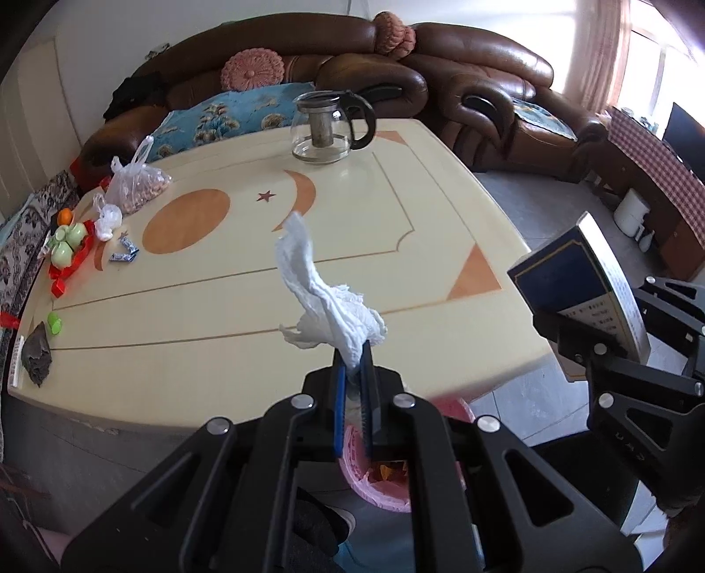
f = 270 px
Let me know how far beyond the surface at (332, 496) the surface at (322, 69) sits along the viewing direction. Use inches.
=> 21.6
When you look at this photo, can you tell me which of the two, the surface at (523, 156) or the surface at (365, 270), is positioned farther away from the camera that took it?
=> surface at (523, 156)
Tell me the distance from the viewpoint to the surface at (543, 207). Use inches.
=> 49.5
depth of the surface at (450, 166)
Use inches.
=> 22.3
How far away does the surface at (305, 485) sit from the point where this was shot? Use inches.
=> 22.0
